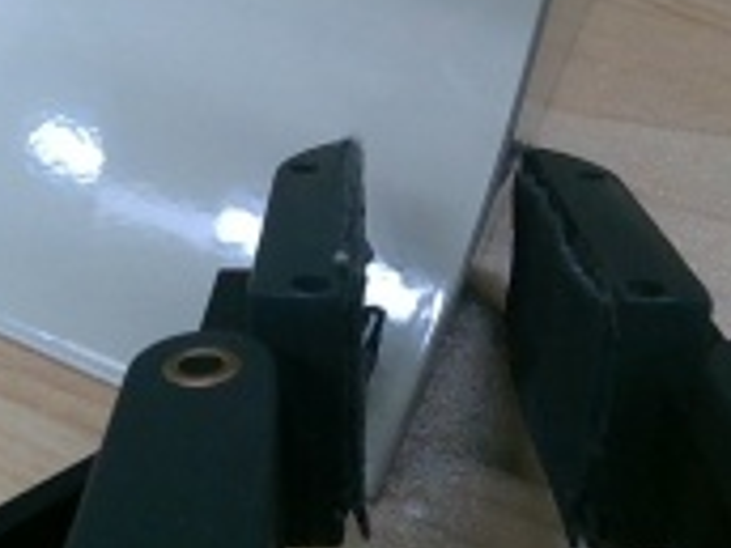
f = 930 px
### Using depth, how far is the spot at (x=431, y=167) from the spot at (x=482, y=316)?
2.2 cm

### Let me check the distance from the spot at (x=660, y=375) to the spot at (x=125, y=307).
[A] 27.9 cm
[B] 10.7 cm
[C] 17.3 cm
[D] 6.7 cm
[D]

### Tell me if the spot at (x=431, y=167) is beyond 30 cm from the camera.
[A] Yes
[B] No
[B]

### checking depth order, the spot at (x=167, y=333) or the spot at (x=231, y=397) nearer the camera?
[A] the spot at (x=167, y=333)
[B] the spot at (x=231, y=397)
[B]

